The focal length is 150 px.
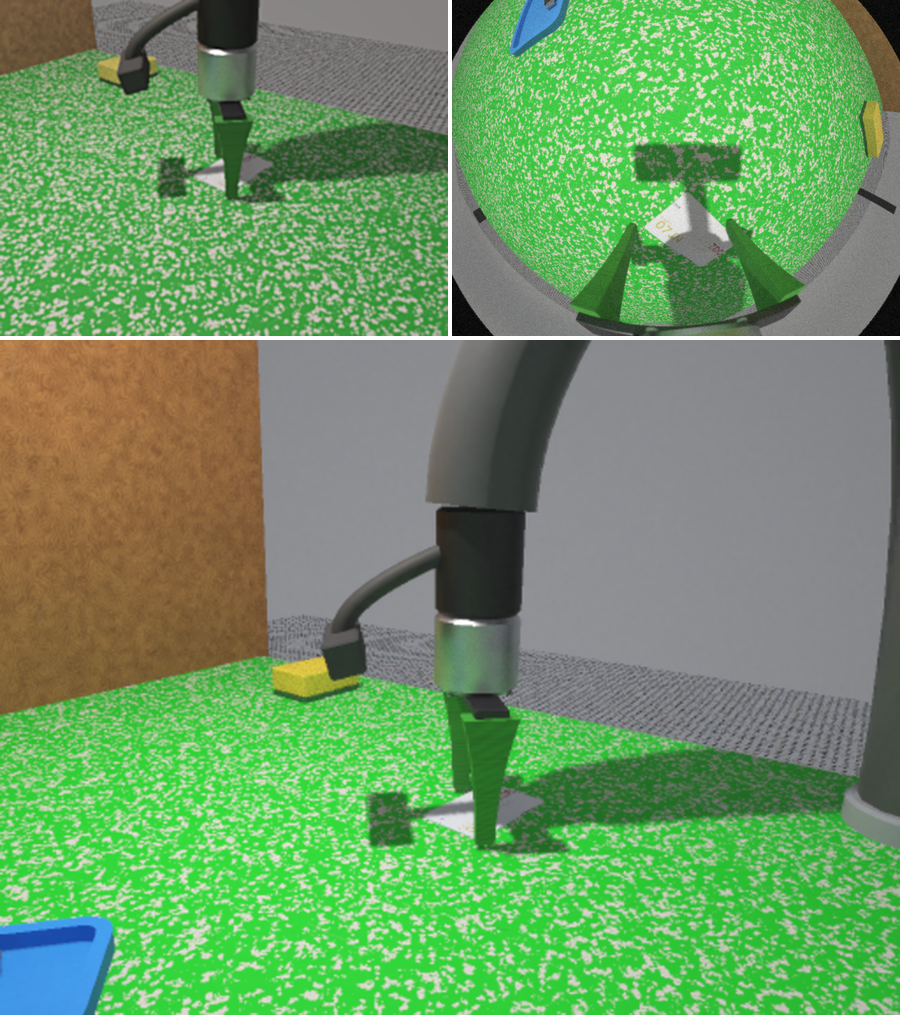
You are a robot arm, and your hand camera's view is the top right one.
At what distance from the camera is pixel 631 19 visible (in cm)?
8.6

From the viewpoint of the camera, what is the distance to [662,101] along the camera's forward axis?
0.108 metres

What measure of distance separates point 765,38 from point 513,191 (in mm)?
343

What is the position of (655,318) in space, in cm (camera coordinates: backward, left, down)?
(-20.0, 4.1, 30.0)

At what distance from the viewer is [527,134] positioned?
0.349ft

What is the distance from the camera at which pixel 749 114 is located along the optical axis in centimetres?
11.2

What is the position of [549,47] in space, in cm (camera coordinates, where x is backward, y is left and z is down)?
(-8.4, 13.0, -12.4)

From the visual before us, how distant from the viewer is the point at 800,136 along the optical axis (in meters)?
0.118

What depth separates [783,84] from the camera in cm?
10.5

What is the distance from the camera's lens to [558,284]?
173 millimetres

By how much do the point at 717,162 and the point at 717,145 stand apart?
0.014 metres

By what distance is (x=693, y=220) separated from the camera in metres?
0.134

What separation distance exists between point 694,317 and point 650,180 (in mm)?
306

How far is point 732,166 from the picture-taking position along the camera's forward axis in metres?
0.123

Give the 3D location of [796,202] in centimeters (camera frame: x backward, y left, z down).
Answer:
(-13.7, -14.0, 4.0)
